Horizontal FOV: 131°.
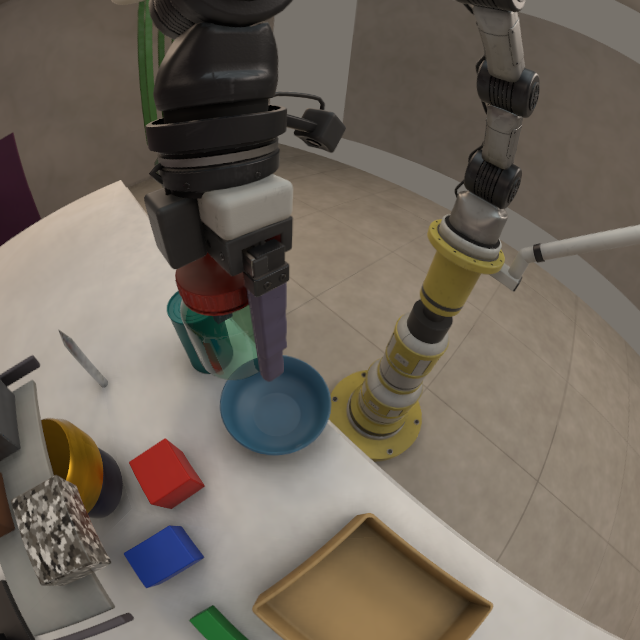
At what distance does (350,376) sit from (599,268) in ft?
13.839

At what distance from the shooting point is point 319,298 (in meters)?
1.612

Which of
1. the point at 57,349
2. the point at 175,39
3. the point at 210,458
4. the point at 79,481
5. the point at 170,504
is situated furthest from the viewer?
the point at 57,349

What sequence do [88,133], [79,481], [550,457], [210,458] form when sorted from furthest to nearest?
1. [88,133]
2. [550,457]
3. [210,458]
4. [79,481]

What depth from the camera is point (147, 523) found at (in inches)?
9.46

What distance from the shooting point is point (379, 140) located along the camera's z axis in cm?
431.5

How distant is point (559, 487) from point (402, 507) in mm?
1410

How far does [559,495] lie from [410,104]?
204.30 inches

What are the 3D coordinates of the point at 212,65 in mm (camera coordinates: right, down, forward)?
(-41, -97, 69)

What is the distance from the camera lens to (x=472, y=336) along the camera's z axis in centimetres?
151.2

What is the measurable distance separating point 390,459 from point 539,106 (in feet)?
14.616

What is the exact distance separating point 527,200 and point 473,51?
94.47 inches

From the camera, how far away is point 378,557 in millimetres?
243

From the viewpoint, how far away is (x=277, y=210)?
12.2 centimetres

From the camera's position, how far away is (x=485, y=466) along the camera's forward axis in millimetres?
990

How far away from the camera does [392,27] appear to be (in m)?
2.672

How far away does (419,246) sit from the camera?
6.956ft

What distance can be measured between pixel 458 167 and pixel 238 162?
4746 mm

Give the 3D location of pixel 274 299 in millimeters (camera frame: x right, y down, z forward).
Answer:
(-25, -11, 150)

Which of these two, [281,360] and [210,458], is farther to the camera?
[210,458]

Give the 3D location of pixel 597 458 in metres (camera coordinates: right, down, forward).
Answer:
(1.690, 0.843, 0.933)

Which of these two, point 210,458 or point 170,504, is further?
point 210,458

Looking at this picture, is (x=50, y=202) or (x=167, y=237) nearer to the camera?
(x=167, y=237)
